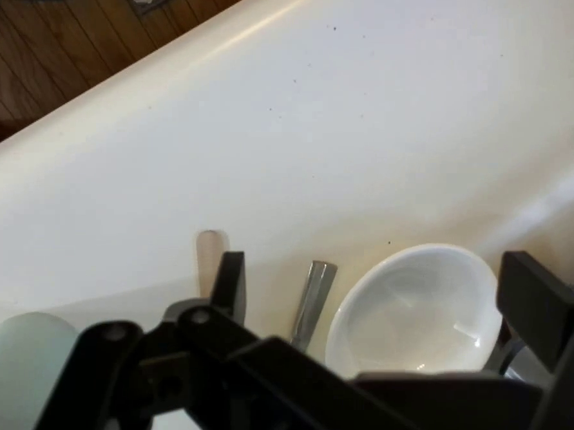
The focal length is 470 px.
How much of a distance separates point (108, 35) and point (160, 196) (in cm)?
96.5

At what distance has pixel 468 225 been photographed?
0.351m

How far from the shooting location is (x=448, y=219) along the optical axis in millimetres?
343

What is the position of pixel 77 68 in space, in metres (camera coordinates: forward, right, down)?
(1.080, -0.480, -0.337)

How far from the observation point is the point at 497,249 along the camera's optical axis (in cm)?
36.8

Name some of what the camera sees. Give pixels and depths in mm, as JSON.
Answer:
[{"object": "bowl", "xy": [417, 312], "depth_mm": 354}]

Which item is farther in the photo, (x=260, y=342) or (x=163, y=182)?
(x=163, y=182)

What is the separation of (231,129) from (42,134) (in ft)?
0.325

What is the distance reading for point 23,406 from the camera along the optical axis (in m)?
0.181

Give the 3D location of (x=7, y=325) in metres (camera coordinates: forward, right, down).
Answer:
(0.257, -0.152, 0.060)

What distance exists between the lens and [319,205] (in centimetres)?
30.5

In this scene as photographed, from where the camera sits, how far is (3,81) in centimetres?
104.1

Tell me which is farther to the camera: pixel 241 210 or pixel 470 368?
pixel 470 368

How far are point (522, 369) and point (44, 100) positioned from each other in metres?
1.103

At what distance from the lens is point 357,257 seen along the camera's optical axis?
0.327m

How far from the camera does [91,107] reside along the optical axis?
0.813ft

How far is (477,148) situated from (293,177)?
0.449 ft

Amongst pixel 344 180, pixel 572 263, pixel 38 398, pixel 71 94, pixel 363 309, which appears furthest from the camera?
pixel 71 94
